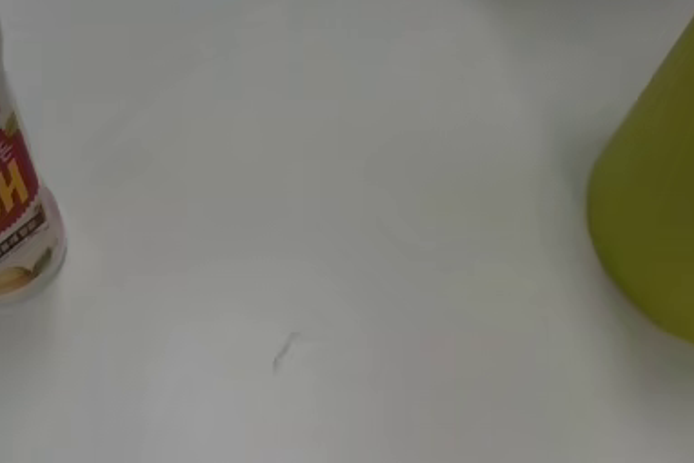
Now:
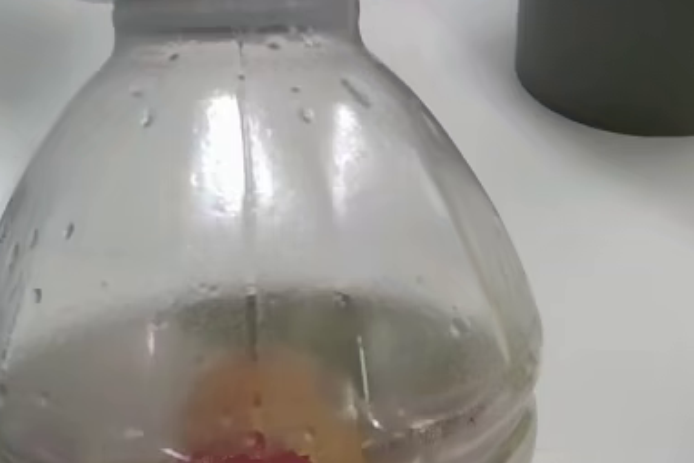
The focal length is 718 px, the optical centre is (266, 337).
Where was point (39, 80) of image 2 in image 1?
out of view
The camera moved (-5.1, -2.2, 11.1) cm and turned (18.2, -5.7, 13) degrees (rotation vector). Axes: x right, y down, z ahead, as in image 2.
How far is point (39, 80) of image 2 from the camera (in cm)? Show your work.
In image 1: out of view, so can't triangulate
Depth ≈ 52.0 cm
